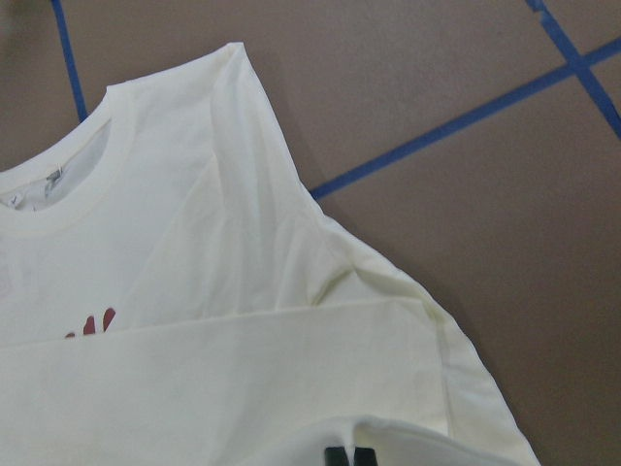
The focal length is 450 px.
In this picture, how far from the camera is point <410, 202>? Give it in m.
0.336 m
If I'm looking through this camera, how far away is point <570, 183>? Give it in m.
0.309 m
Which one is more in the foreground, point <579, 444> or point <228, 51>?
point <579, 444>
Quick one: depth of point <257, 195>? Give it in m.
0.369 m
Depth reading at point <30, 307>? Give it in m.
0.406 m
